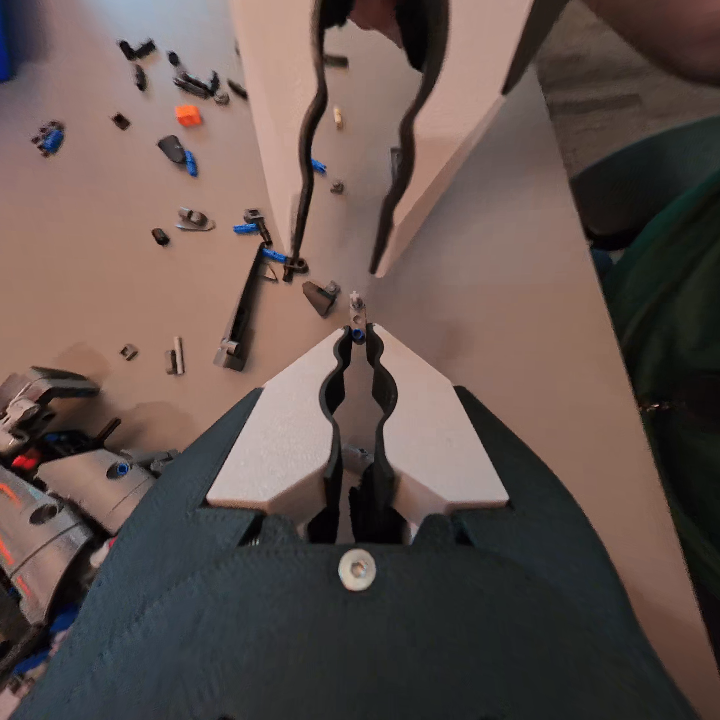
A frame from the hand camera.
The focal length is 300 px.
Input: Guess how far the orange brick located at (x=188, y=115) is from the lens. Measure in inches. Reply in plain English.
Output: The range from the camera to the orange brick located at (x=188, y=115) is 8.2 in.
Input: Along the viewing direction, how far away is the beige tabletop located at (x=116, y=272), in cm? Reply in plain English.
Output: The camera is separated from the beige tabletop located at (x=116, y=272) by 19.9 cm.
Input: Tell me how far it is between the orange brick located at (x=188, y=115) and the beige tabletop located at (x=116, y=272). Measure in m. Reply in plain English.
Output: The orange brick located at (x=188, y=115) and the beige tabletop located at (x=116, y=272) are 0.120 m apart.
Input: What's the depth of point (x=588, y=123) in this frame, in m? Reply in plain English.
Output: In camera coordinates, point (x=588, y=123) has a depth of 1.095 m.
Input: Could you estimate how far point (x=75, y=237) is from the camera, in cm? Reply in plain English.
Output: In this image, the depth of point (x=75, y=237) is roughly 20.2 cm.
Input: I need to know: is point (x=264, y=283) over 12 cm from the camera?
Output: yes
